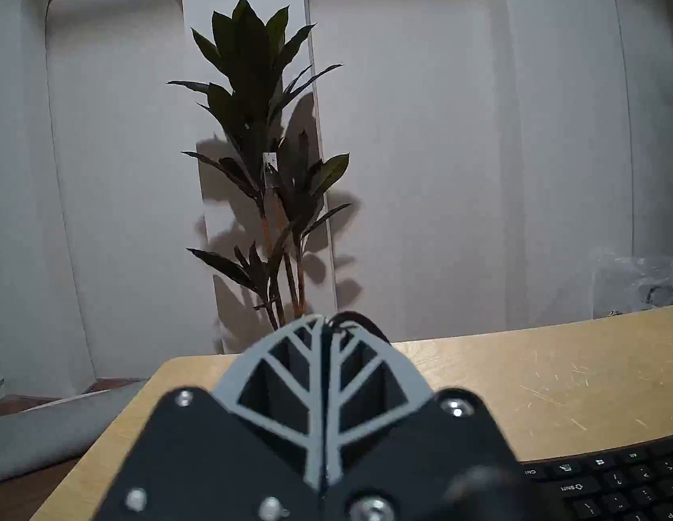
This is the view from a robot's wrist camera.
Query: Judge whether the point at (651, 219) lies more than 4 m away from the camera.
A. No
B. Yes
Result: A
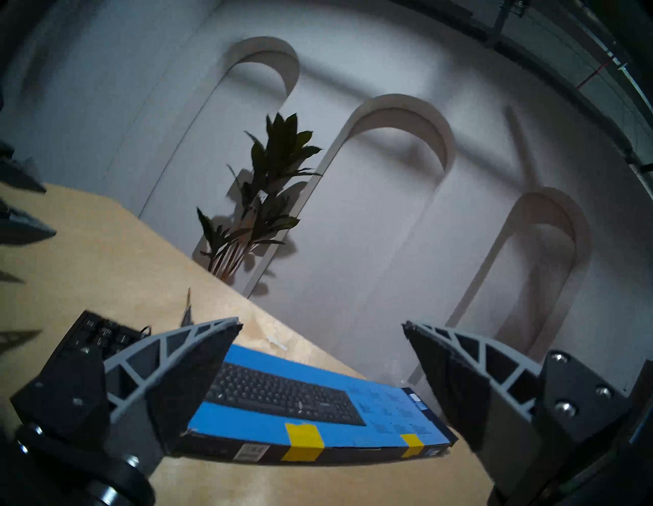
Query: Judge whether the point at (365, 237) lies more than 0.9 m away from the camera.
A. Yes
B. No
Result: A
